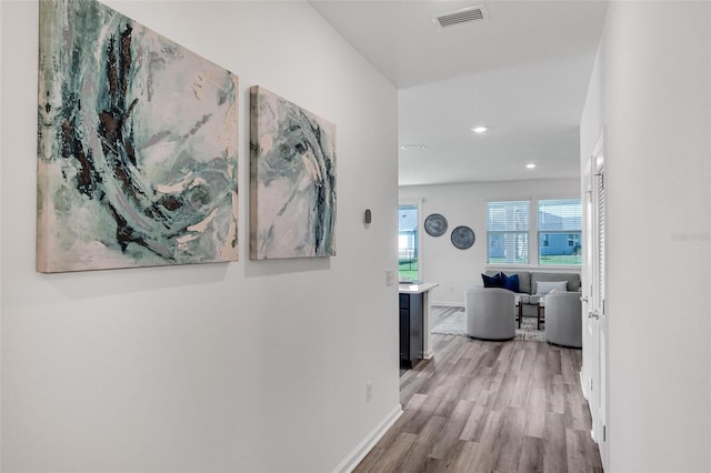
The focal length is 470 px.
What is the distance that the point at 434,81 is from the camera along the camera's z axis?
134 inches

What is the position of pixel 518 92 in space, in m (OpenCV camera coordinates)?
(1.27, -1.12, 3.66)

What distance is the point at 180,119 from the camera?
1496 millimetres

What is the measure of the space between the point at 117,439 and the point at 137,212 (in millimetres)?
648

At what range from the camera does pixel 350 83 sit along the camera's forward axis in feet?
9.23

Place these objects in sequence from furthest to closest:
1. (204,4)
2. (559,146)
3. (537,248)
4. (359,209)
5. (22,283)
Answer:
1. (537,248)
2. (559,146)
3. (359,209)
4. (204,4)
5. (22,283)

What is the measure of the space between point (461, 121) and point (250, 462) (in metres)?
3.62

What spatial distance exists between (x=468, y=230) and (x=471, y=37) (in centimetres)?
724

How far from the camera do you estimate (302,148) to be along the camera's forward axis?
2.20 metres

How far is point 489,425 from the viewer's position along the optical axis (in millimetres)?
3404

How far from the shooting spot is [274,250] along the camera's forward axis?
1992 millimetres

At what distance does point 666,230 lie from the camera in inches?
45.0

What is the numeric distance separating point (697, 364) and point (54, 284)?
4.66 feet

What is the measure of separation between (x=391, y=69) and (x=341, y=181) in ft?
3.39

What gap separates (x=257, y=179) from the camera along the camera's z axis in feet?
6.15

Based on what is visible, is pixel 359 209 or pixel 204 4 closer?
pixel 204 4

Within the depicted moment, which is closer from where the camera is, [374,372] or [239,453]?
[239,453]

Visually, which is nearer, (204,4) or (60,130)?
(60,130)

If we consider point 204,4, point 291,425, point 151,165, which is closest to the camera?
point 151,165

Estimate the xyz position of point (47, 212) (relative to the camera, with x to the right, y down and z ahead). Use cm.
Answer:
(-73, -6, 111)

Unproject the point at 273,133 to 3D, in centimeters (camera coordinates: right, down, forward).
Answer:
(-35, -44, 199)

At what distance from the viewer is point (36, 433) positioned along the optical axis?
3.69 feet

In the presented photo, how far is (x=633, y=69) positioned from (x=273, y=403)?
1881 mm
